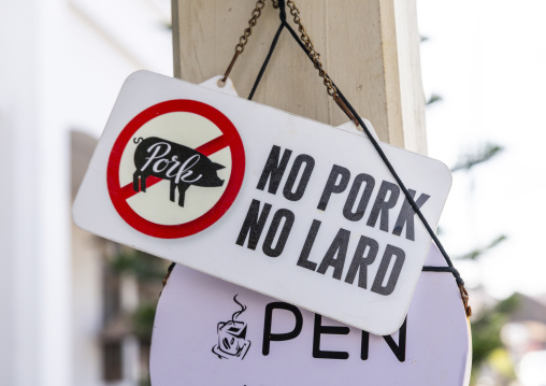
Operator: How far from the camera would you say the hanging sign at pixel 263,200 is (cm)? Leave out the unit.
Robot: 82.1
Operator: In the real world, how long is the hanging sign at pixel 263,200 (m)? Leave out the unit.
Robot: 0.270
